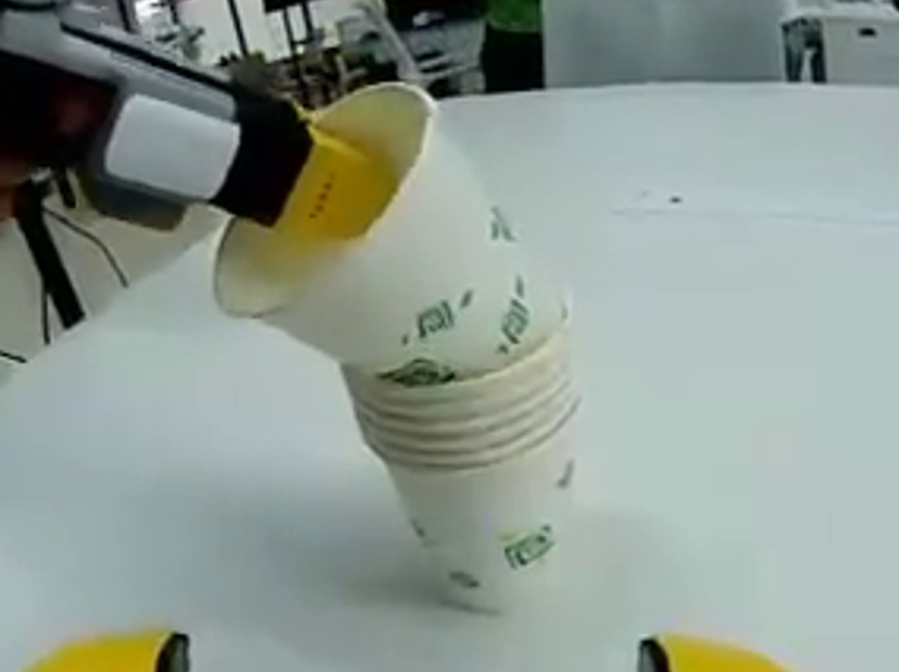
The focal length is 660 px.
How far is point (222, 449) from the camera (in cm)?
36.4
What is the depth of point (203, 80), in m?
0.168
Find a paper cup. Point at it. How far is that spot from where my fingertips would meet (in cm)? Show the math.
Where the fingertips would meet: at (464, 584), depth ≈ 12.8 cm
Paper cup: at (427, 301), depth ≈ 17.0 cm
Ahead = object depth - fingertip depth = 17.0 - 12.8 = 4.2 cm
Right of the fingertips ≈ -0.7 cm
Down from the fingertips ≈ -5.9 cm
Straight-line distance = √(ahead² + right² + down²) = √(4.2² + (-0.7)² + (-5.9)²) = 7.3 cm
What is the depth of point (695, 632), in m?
0.199
